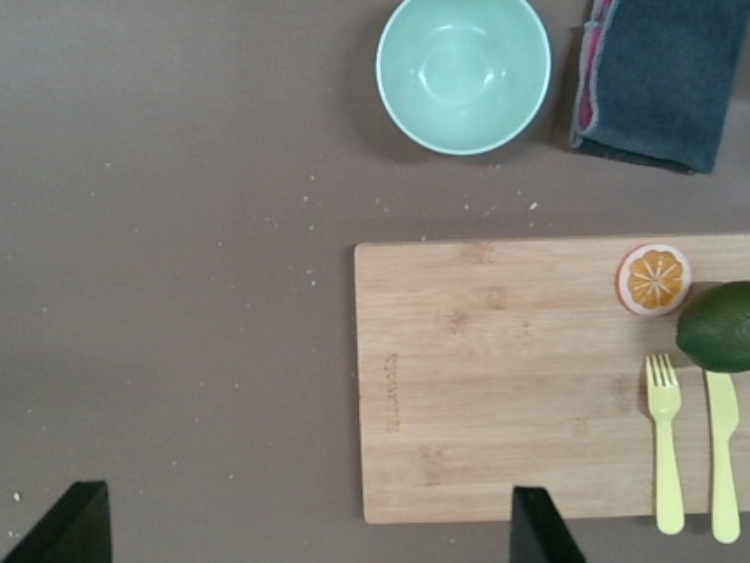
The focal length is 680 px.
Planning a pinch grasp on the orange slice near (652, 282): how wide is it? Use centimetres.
5.7 centimetres
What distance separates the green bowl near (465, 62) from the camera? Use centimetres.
50.1 centimetres
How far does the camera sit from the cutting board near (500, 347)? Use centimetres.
54.2 centimetres
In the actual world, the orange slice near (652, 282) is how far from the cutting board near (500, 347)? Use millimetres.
127 millimetres
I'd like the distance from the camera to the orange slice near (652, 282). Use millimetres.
527 millimetres
